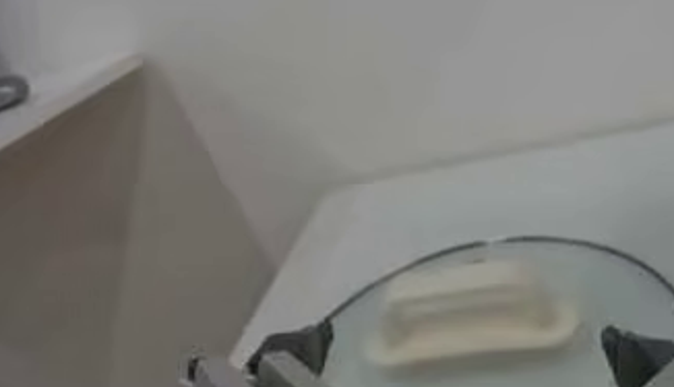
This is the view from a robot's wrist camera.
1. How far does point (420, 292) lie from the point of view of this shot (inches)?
That's 17 in.
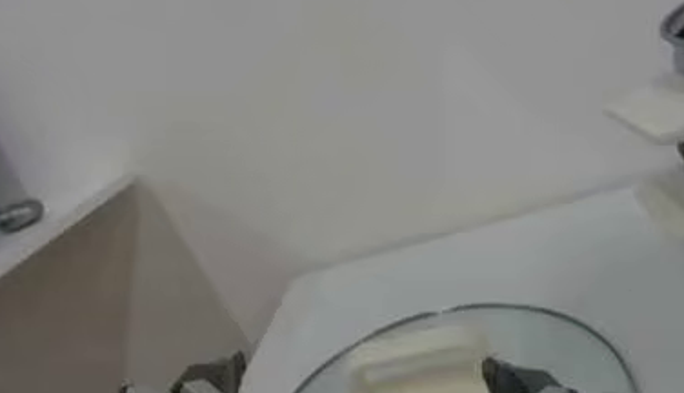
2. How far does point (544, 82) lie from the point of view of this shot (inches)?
That's 27 in.
